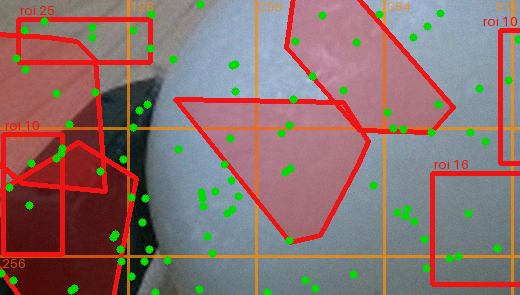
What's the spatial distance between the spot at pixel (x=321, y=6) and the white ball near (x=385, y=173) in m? About 0.022 m apart.
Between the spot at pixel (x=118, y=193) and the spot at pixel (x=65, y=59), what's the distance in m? approx 0.052 m
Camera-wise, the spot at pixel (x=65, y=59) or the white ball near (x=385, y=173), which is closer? That would be the white ball near (x=385, y=173).
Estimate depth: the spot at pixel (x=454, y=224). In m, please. The depth is 0.066 m.
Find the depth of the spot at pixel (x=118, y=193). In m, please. Approximately 0.078 m.
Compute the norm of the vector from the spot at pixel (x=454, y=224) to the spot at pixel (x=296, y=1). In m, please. roughly 0.032 m
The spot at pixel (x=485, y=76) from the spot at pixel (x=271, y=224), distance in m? I'd say 0.030 m.
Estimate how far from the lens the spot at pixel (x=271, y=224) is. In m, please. Close to 0.068 m.
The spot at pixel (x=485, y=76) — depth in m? 0.068 m from the camera.
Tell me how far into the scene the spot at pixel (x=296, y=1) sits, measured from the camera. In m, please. 0.073 m or so.
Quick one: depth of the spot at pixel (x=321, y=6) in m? The depth is 0.072 m.
